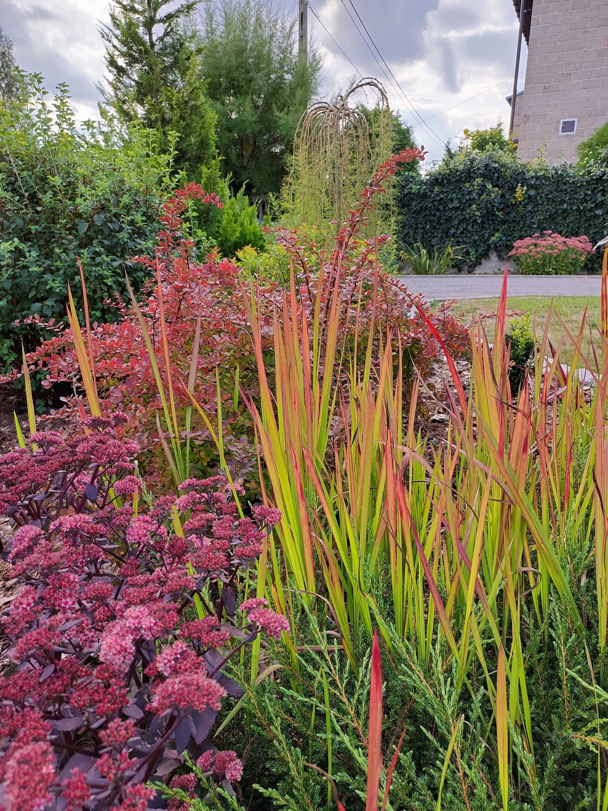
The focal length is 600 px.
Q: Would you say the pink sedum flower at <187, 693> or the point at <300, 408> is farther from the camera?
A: the point at <300, 408>
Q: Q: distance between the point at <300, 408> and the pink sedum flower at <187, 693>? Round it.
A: 43 cm
